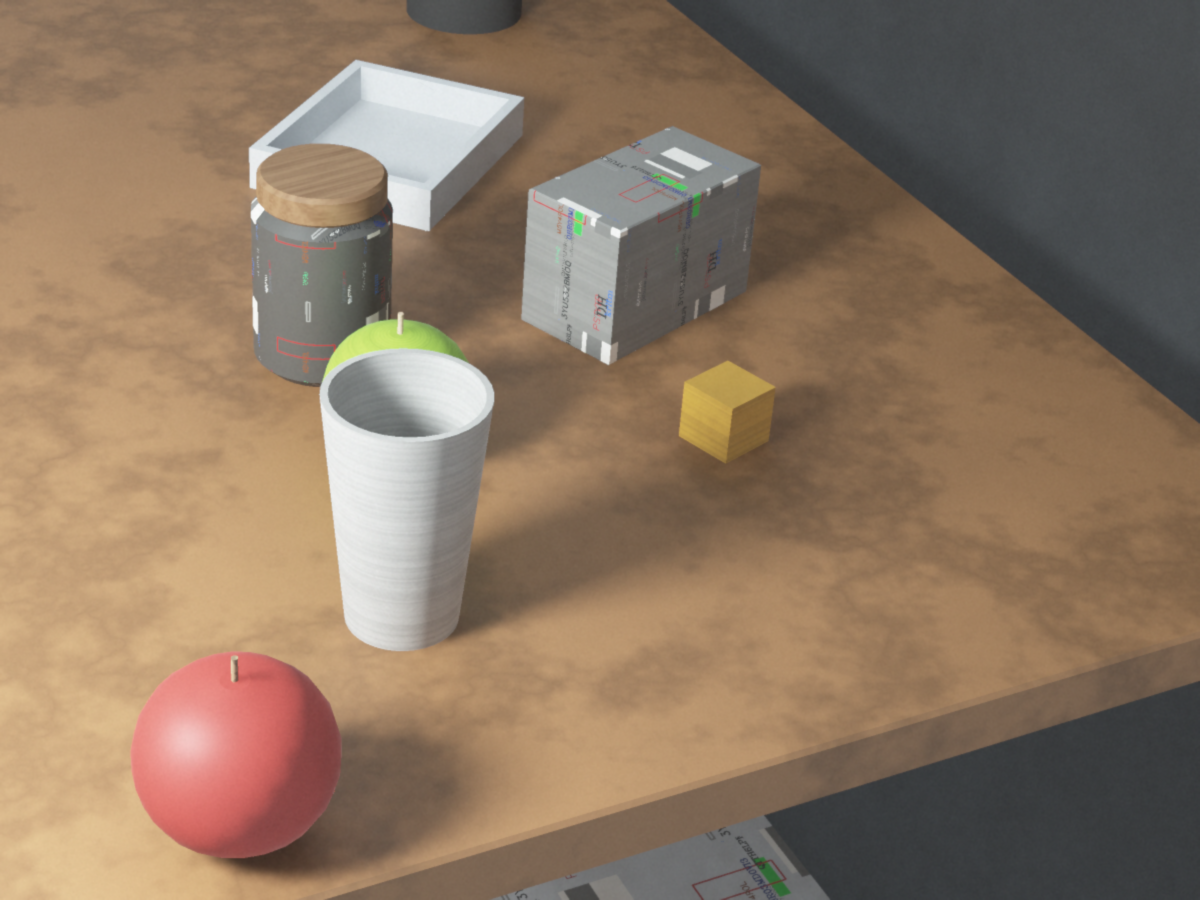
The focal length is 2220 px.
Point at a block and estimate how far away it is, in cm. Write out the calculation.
Pixel: (726, 411)
Endpoints: (720, 459), (732, 363)
Apparent size = sqrt((732 - 720)^2 + (459 - 363)^2) = 97 px
Physical size: about 4.7 cm
Distance from the camera = focal length * physical size / apparent size = 2220 * 4.7 / 97 = 107.6 cm
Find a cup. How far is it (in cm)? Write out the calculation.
Pixel: (404, 489)
Endpoints: (407, 349), (407, 650)
Apparent size = 650 - 349 = 301 px
Physical size: about 12.3 cm
Distance from the camera = focal length * physical size / apparent size = 2220 * 12.3 / 301 = 90.7 cm
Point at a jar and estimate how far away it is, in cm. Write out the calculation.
Pixel: (318, 255)
Endpoints: (252, 265), (391, 265)
Apparent size = 391 - 252 = 139 px
Physical size: about 6.5 cm
Distance from the camera = focal length * physical size / apparent size = 2220 * 6.5 / 139 = 103.8 cm
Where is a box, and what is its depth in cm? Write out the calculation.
Pixel: (638, 242)
Endpoints: (523, 297), (757, 193)
Apparent size = sqrt((757 - 523)^2 + (297 - 193)^2) = 256 px
Physical size: about 13.3 cm
Distance from the camera = focal length * physical size / apparent size = 2220 * 13.3 / 256 = 115.3 cm
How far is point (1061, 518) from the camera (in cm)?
102.5
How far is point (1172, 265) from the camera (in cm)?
122.0
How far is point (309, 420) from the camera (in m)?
1.050
